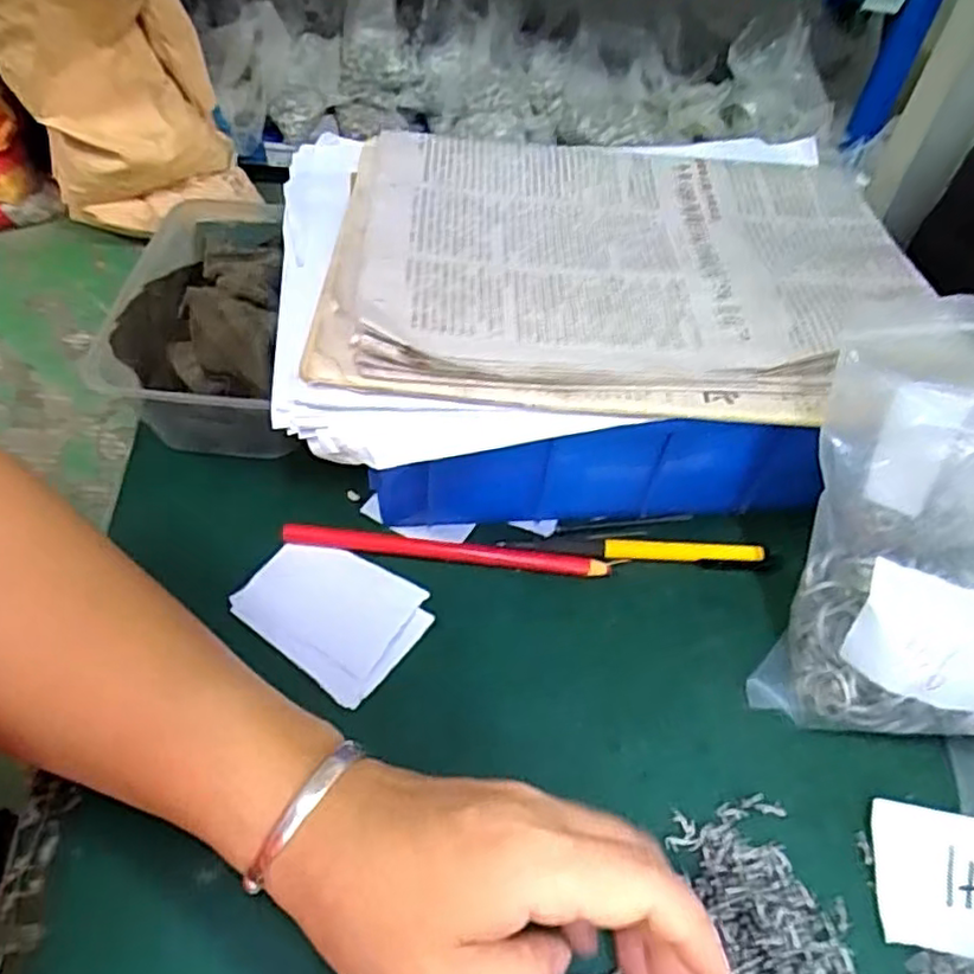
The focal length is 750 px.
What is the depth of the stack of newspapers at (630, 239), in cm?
36.8
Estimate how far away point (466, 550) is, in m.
0.362
